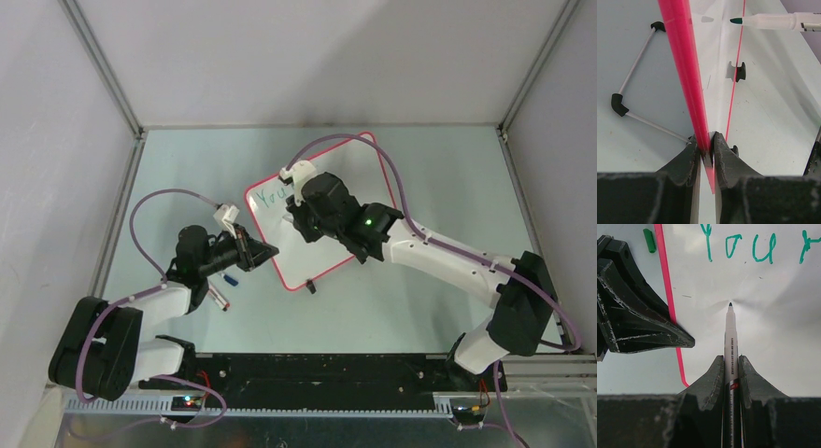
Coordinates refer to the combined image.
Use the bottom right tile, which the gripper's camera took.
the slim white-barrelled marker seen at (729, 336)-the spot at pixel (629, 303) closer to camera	the slim white-barrelled marker seen at (729, 336)
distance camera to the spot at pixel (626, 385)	363 millimeters
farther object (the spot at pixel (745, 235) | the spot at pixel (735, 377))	the spot at pixel (745, 235)
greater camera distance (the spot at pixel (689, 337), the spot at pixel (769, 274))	the spot at pixel (689, 337)
